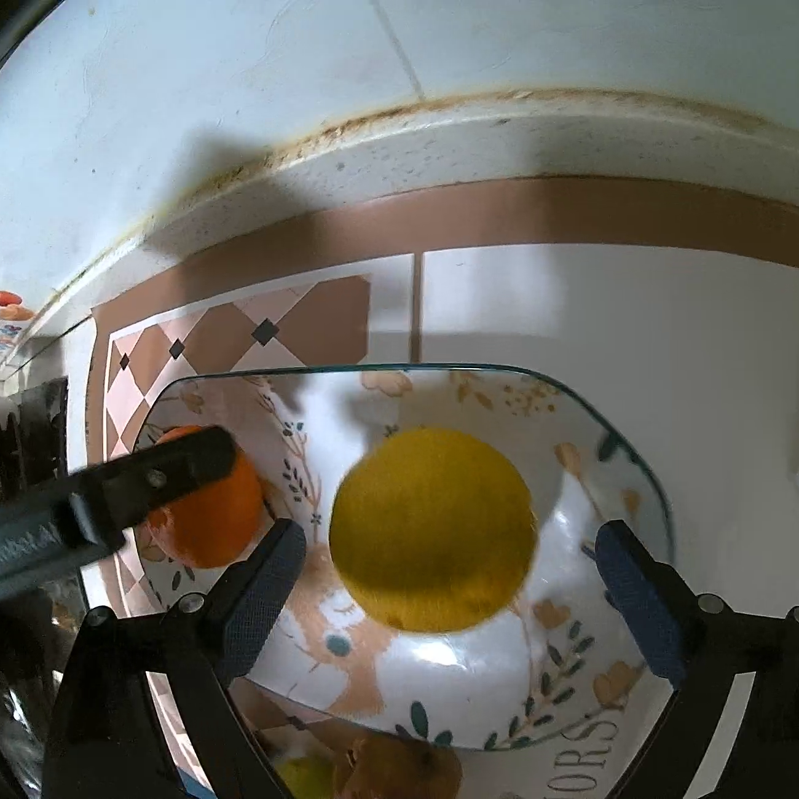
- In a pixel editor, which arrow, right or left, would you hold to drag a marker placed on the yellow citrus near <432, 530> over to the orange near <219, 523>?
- left
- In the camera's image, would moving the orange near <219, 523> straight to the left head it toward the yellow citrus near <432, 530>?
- no
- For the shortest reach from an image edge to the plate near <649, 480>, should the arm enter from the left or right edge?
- right
